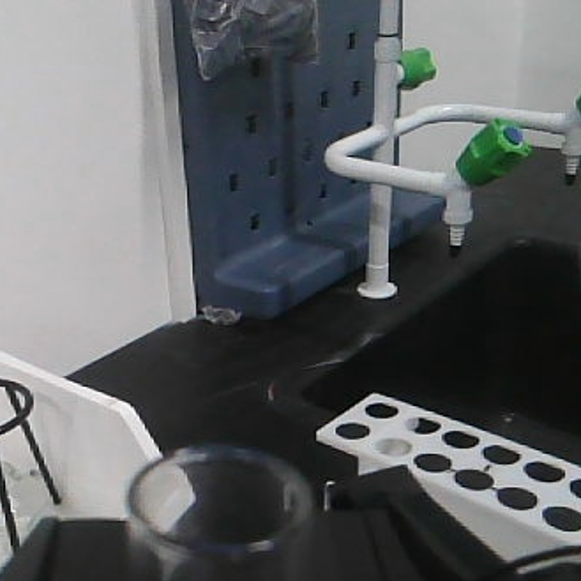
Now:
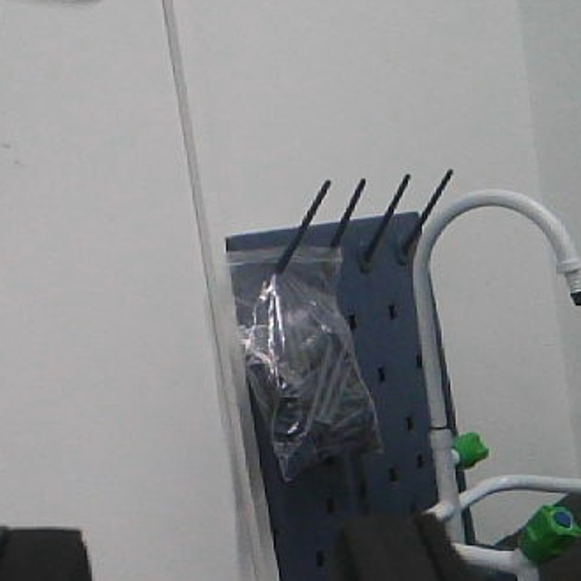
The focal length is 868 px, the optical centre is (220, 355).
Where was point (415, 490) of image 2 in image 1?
[346, 120]
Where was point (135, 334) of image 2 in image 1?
out of view
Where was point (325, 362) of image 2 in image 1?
out of view
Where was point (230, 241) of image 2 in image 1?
out of view
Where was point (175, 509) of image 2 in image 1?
[71, 102]
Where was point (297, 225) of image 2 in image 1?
out of view
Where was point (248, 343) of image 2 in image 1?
out of view
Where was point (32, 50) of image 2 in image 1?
out of view
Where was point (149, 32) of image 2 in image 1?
out of view
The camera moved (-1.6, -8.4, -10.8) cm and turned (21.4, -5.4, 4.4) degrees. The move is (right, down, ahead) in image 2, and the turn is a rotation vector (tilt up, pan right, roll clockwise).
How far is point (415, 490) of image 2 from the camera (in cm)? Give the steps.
Same point in image 1: (346, 120)
Lens distortion: small
Corrected for the turn = (346, 120) rotated by (-21.4, 5.4, -4.4) degrees = (421, 437)
Shift in y = 437 − 490 = -53 px
Pixels from centre = 437 − 355 = 82 px
Depth = (focal length × move down − pixels from centre × move ahead) / shift = (868 × (-8.4) − 82 × (-10.8)) / (-53) = (-7291.2 − (-885.6)) / (-53) = -6405.6 / (-53) = 120.9 cm
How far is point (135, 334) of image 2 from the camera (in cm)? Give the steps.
Same point in image 1: out of view, so can't triangulate
Depth ≈ 92.7 cm
